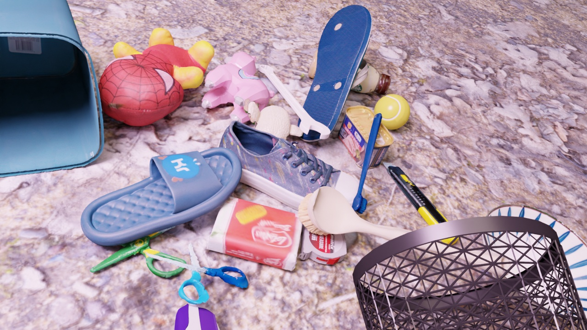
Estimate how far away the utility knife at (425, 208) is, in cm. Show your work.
Edges: (388, 162), (454, 243)
Actual size across the view ≈ 16.7 cm
Apparent size = √((454 - 388)² + (243 - 162)²) = 104 px
Focal length ≈ 420 px
Depth = focal length × actual size / apparent size = 420 × 16.7 / 104 = 67.4 cm
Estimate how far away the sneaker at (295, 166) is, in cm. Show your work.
Edges: (221, 138), (351, 203)
Actual size across the view ≈ 21.3 cm
Apparent size = √((351 - 221)² + (203 - 138)²) = 145 px
Depth = focal length × actual size / apparent size = 420 × 21.3 / 145 = 61.7 cm
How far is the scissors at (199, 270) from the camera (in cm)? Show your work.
Edges: (147, 253), (247, 285)
Actual size across the view ≈ 12.0 cm
Apparent size = √((247 - 147)² + (285 - 253)²) = 105 px
Depth = focal length × actual size / apparent size = 420 × 12.0 / 105 = 48.0 cm
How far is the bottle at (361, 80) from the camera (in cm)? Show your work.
Edges: (312, 61), (390, 84)
Actual size across the view ≈ 16.3 cm
Apparent size = √((390 - 312)² + (84 - 61)²) = 81 px
Depth = focal length × actual size / apparent size = 420 × 16.3 / 81 = 84.5 cm
